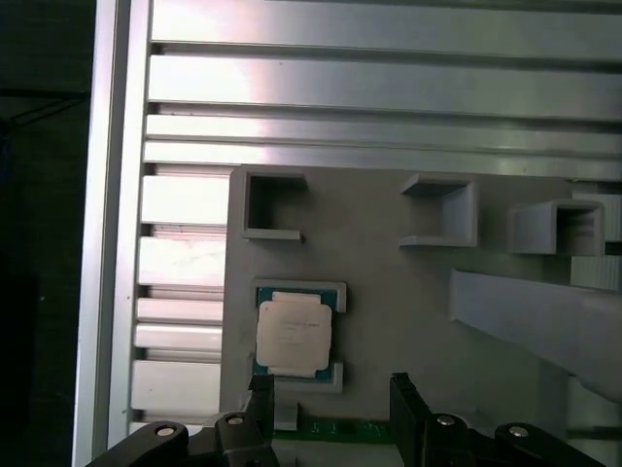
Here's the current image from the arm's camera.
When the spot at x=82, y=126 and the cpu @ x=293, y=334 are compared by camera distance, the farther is the spot at x=82, y=126.
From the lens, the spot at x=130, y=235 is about 250 mm away.
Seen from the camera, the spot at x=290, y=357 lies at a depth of 226 mm.
